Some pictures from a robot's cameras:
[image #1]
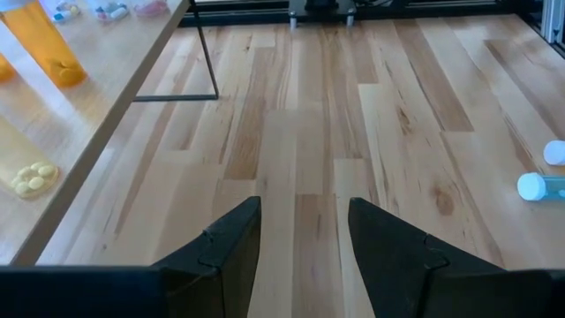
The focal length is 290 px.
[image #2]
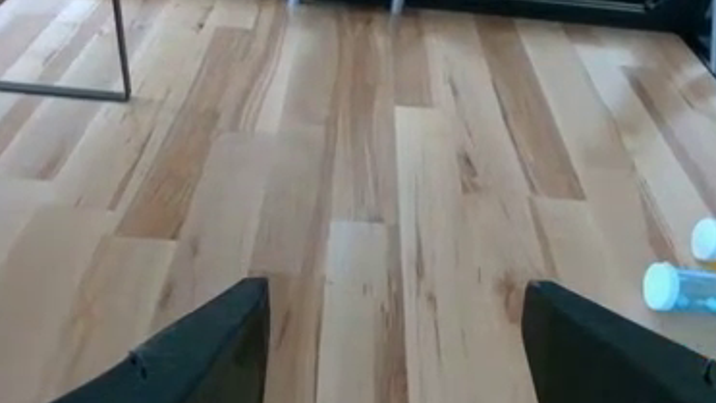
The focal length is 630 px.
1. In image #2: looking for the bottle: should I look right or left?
Right.
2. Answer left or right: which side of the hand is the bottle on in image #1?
Left.
